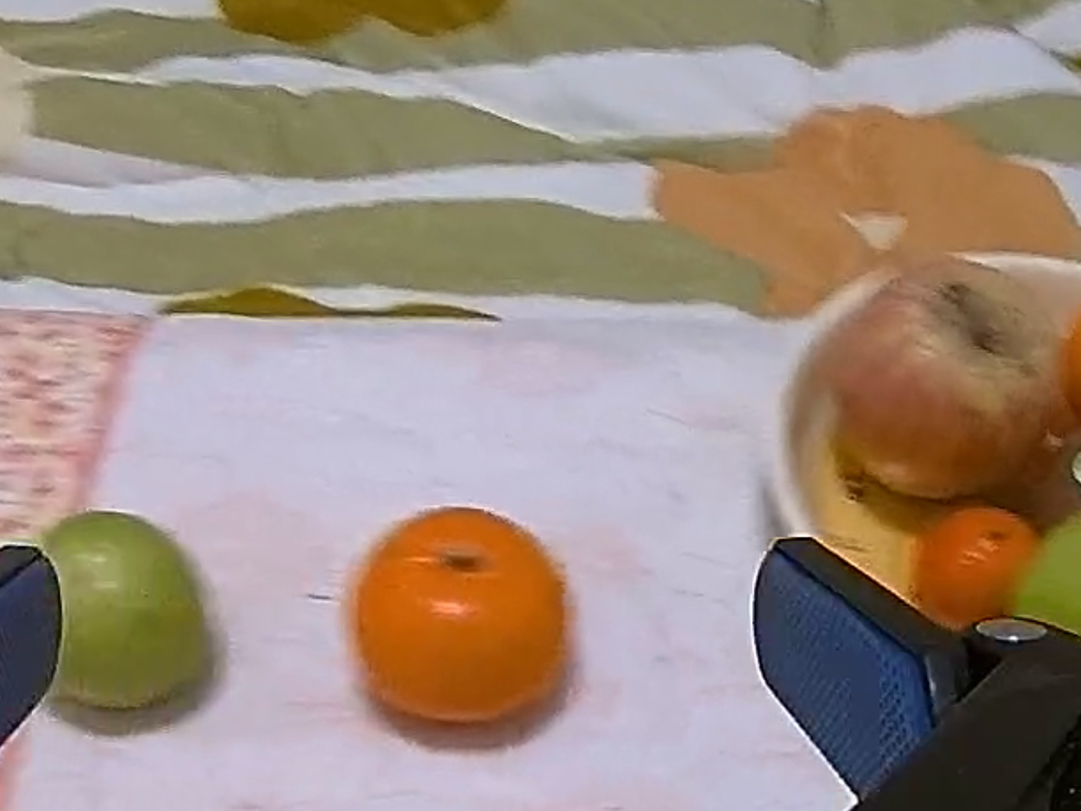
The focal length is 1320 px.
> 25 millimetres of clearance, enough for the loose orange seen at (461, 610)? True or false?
False
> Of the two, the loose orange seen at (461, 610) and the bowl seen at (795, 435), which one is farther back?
The bowl
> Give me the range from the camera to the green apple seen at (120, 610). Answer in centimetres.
Roughly 32.1 centimetres
